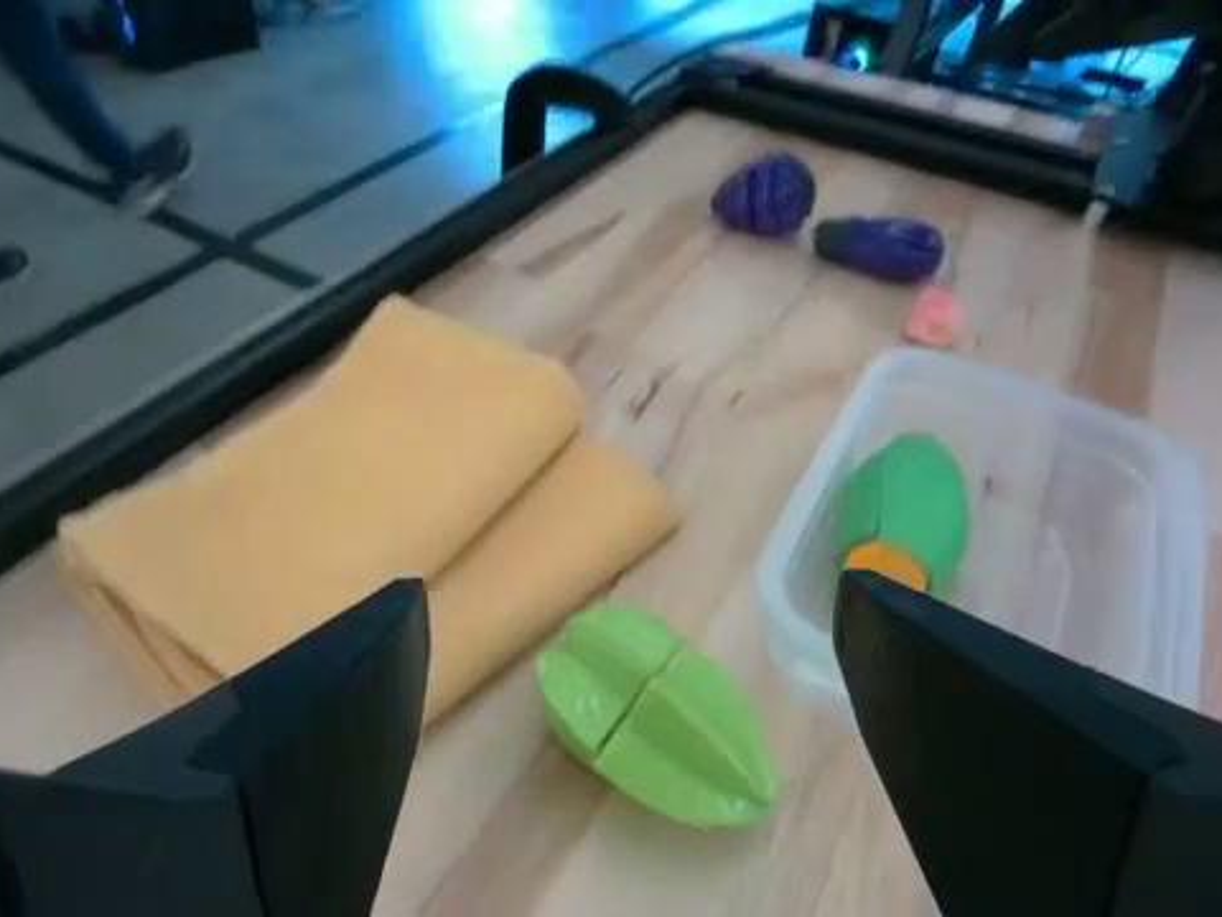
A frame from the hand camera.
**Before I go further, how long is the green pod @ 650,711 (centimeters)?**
~7.8 centimeters.

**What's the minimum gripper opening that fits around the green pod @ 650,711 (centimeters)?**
~4.6 centimeters.

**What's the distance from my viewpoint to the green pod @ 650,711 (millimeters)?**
~237 millimeters.

